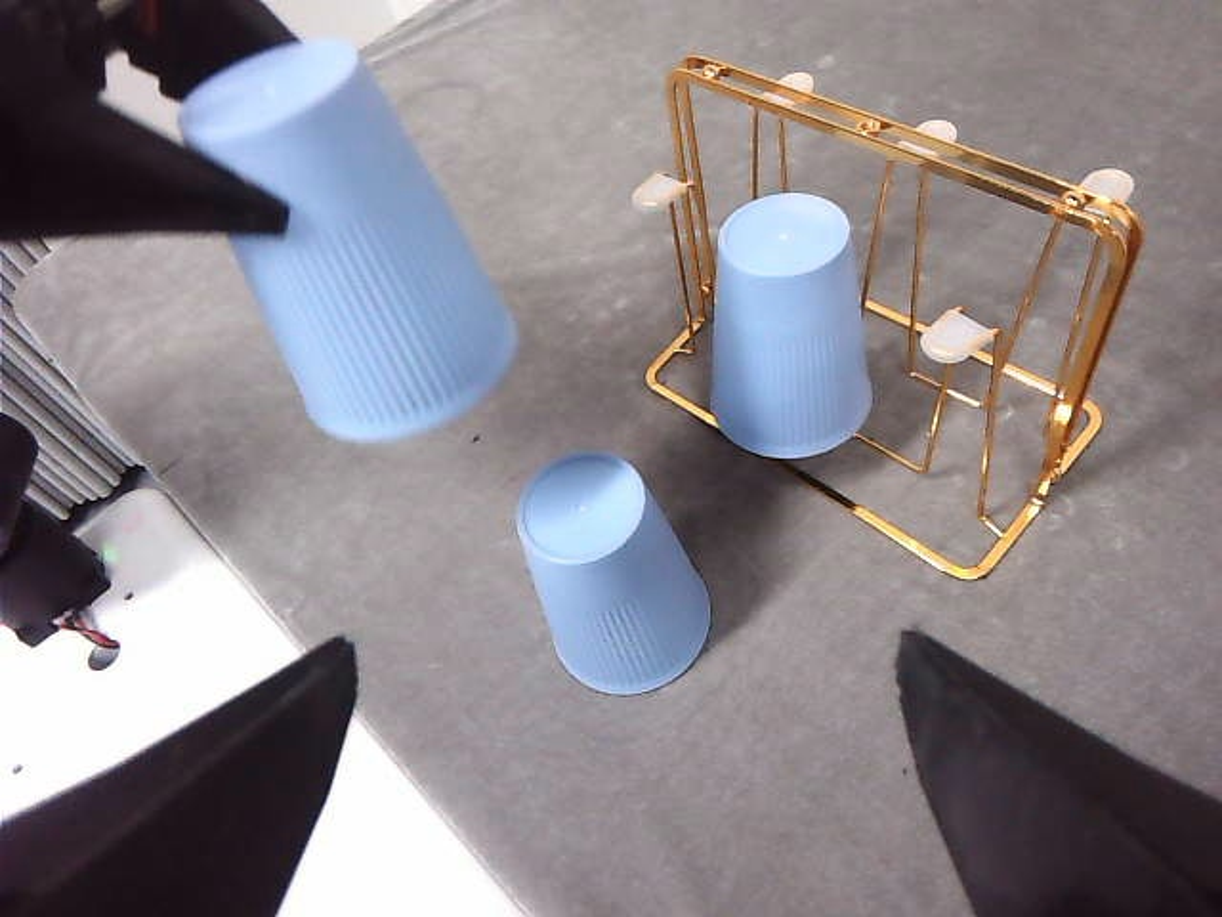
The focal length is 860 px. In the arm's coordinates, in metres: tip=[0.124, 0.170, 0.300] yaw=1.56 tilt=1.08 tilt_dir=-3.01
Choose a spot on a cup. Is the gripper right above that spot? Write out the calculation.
Cup: pixel (392, 325)
Going straight down, the gripper lands: below the image
Offset right in the image ≈ -0.071 m
Offset up in the image ≈ 0.117 m
Image right, in the arm's axes = (cos(yaw), sin(yaw)) = (cos(1.56), sin(1.56)) = (0.011, 1.000)
Image up, in the arm's axes = (-sin(yaw), cos(yaw)) = (-1.000, 0.011)
Move = offset right × image right + offset up × image up = -0.071 × (0.011, 1.000) + 0.117 × (-1.000, 0.011) = (-0.118, -0.070) m
New position = tip + move = (0.124, 0.170) + (-0.118, -0.070) = (0.006, 0.100) m
Distance to move = √((-0.118)² + (-0.070)²) = 0.137 m
Lined up (within 0.02 m)? 0.137 ≥ 0.02, so no
